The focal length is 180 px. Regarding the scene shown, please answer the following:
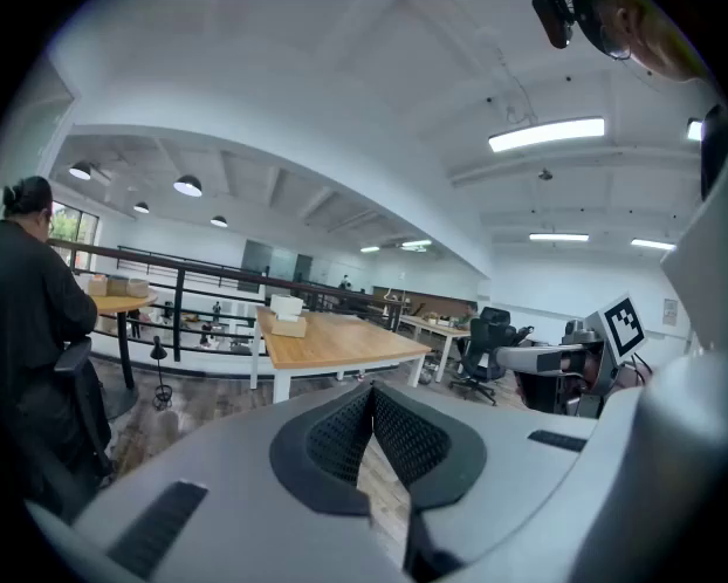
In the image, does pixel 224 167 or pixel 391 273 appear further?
pixel 391 273

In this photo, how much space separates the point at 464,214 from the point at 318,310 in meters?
3.55

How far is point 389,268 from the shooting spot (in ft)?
23.56

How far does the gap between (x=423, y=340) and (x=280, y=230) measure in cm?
630.0

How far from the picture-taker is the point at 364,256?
7.90m

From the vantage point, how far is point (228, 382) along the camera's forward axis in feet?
4.20

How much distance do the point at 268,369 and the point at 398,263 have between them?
20.208 feet

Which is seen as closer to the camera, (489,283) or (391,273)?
(489,283)

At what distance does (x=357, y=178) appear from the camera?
6.221 ft

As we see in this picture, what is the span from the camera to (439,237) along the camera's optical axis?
286.3 cm

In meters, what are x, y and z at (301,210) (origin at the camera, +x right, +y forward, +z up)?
(-2.282, 5.972, 2.978)

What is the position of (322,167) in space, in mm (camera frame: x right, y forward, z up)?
(-441, 1644, 1313)

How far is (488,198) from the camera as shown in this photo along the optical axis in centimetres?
311.7

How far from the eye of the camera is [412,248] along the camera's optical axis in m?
5.74

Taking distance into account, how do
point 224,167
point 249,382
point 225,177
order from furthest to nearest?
point 225,177, point 224,167, point 249,382

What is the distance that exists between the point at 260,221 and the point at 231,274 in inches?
223.63

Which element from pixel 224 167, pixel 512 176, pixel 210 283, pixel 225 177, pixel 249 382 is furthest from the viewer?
pixel 210 283

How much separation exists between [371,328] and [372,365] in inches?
23.51

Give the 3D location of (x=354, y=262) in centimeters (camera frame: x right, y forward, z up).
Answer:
(-42.8, 757.5, 124.0)

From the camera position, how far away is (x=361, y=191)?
193.0 cm

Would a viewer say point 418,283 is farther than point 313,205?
Yes

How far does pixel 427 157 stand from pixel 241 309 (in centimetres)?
688.4

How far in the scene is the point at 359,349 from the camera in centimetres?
90.2
